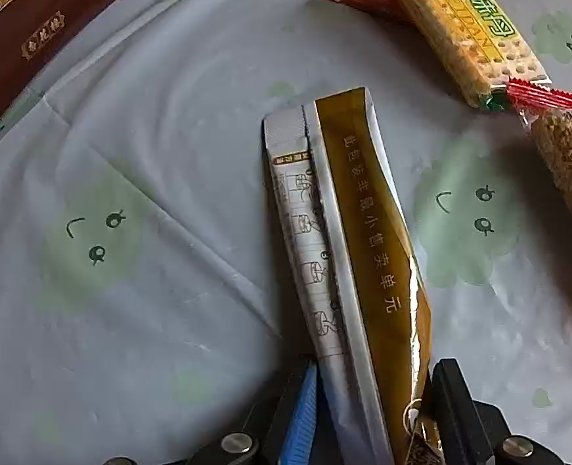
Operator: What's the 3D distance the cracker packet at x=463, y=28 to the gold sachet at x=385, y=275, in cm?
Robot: ~12.7 cm
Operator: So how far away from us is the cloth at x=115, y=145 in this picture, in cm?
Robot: The depth is 16.6 cm.
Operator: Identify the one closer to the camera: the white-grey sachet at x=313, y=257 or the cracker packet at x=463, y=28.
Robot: The white-grey sachet is closest.
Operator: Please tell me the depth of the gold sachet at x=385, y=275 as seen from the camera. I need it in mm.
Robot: The gold sachet at x=385, y=275 sits about 118 mm away.
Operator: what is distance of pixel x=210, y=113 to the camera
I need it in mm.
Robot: Somewhere near 170 mm.
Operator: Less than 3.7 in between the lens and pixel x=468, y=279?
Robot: No.
